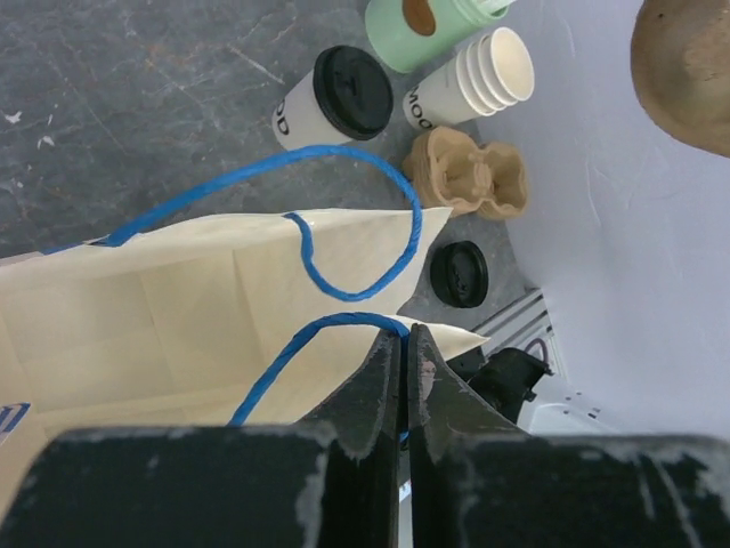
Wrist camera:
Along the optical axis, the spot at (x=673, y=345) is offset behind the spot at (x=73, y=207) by 29.4cm.
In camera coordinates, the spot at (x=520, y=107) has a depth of 76.8cm.
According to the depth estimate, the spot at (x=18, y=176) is 39.8cm from the camera.
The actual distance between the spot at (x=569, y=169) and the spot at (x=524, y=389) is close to 39.1cm.
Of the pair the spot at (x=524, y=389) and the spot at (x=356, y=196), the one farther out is the spot at (x=356, y=196).
